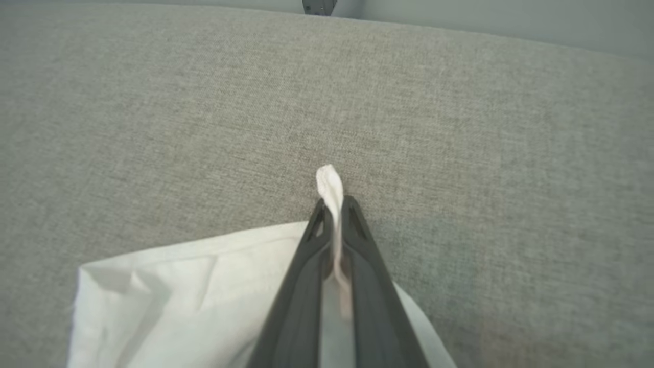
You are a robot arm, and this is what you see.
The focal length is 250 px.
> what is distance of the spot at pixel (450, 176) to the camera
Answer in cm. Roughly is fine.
11
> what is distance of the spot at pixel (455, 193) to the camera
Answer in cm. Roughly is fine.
11
